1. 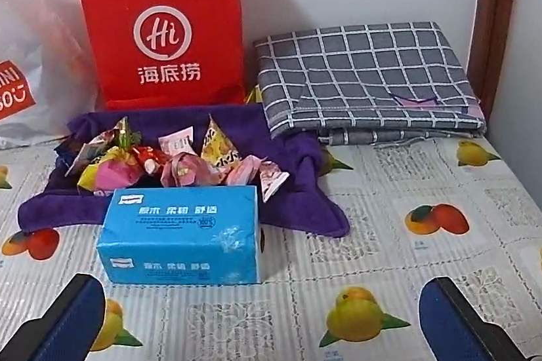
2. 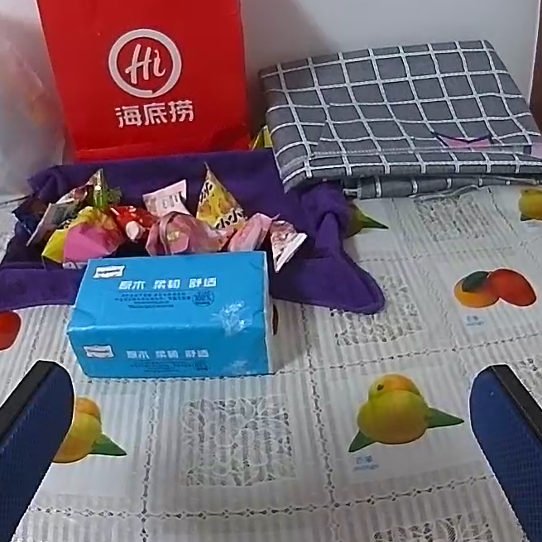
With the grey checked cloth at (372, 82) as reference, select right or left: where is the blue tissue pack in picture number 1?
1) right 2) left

2

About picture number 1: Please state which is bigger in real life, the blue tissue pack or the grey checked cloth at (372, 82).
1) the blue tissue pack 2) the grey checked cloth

2

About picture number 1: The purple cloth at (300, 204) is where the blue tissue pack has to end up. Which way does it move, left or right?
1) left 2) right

2

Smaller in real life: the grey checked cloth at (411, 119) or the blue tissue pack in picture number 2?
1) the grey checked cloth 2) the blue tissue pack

2

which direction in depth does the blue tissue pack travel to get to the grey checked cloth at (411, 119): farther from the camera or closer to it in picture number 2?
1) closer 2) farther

2

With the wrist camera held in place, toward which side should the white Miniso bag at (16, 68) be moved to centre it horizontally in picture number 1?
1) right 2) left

1

